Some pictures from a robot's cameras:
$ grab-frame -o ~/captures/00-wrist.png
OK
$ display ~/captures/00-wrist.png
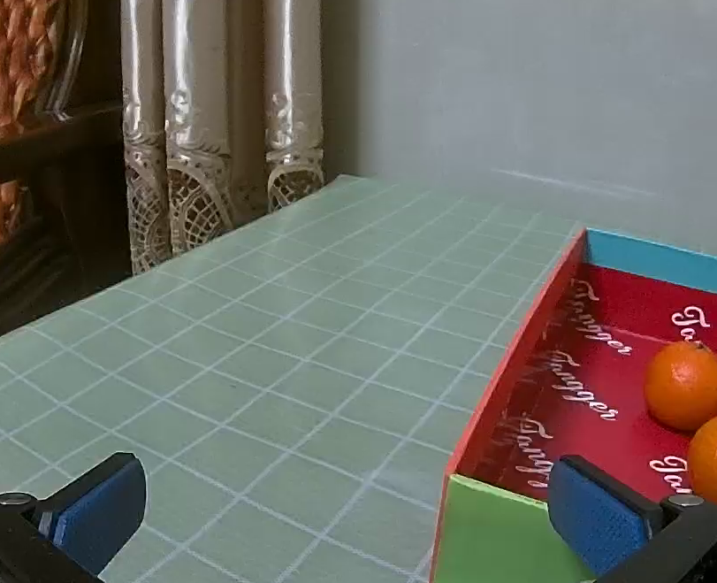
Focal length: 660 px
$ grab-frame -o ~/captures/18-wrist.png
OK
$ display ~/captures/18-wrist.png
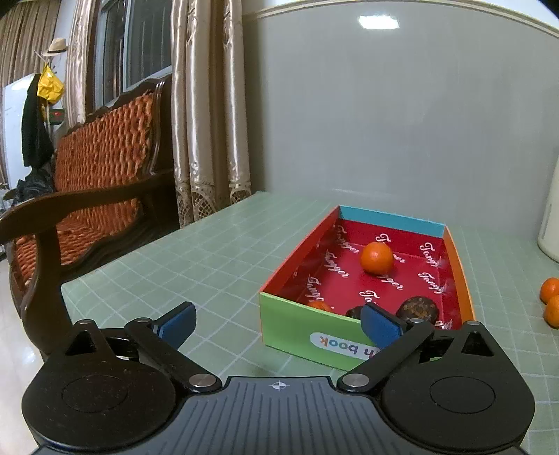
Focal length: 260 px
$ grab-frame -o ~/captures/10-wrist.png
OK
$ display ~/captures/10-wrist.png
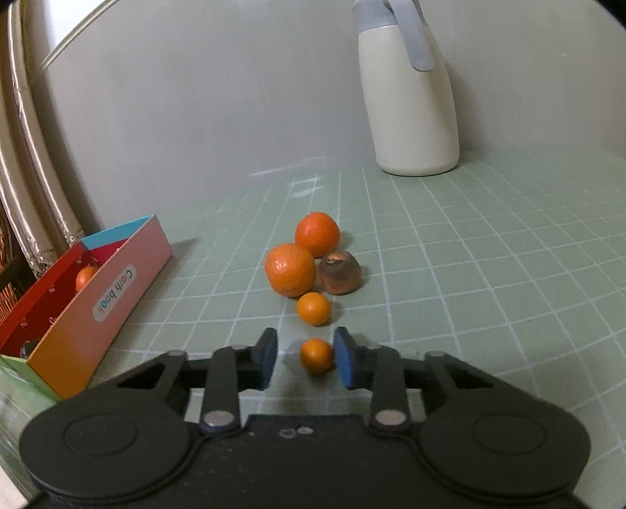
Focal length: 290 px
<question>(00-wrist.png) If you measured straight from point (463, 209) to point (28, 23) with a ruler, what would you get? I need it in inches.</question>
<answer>22.4 in</answer>
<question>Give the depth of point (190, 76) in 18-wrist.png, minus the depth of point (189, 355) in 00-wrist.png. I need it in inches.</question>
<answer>8.1 in</answer>
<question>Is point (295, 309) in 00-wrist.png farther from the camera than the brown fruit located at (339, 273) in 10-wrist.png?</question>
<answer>yep</answer>
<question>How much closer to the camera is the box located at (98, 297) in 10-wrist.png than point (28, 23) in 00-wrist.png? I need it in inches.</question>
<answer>19.1 in</answer>
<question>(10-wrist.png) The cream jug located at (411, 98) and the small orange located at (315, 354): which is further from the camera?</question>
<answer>the cream jug</answer>
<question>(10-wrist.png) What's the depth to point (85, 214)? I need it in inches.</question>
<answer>24.8 in</answer>
